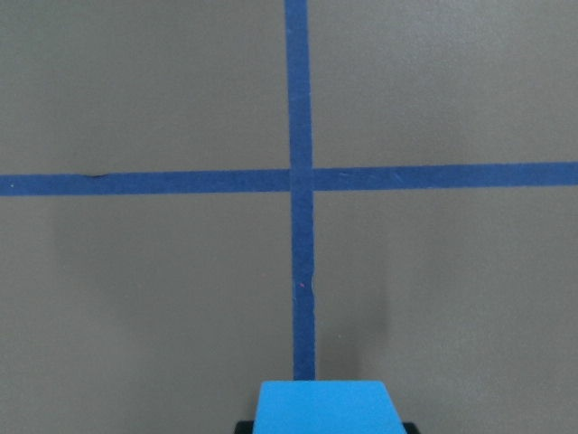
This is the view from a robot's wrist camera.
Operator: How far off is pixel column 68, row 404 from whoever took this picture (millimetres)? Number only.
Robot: 199
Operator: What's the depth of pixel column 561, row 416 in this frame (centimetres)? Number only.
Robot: 18.0
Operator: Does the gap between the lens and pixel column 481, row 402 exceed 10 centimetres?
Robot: Yes.
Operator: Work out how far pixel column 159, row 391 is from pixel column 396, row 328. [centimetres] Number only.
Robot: 11.4
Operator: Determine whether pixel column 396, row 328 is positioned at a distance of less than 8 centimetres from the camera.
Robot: No.
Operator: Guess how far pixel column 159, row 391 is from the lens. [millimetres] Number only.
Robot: 195
